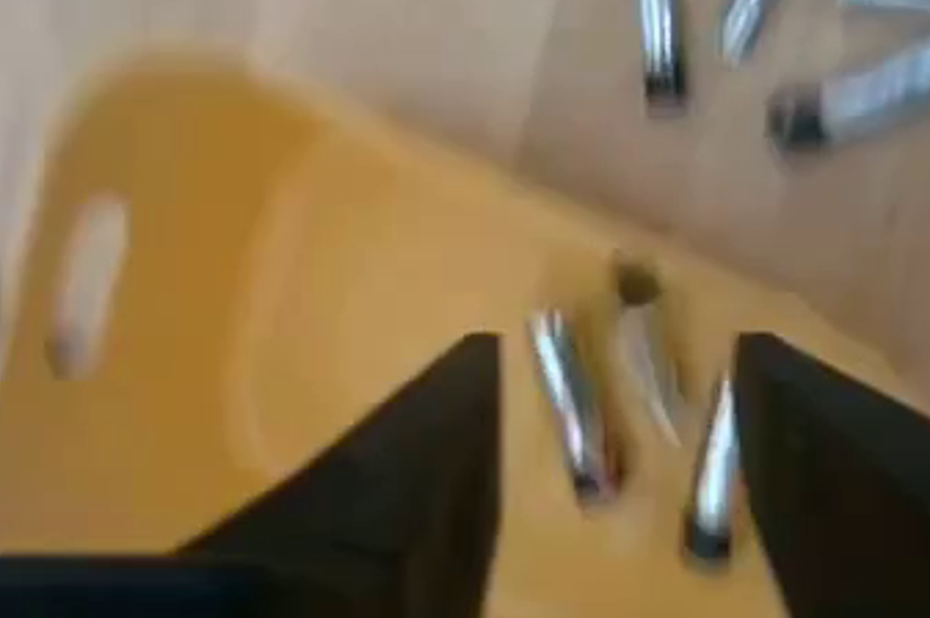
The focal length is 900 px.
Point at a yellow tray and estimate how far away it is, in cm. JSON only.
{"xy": [338, 246], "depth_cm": 26.9}
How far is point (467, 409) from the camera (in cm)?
9.0
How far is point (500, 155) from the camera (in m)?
0.250
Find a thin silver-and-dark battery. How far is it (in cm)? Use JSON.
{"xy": [716, 462], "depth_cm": 23.2}
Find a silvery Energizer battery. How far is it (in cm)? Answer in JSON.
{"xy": [589, 451], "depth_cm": 24.2}
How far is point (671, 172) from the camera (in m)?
0.234
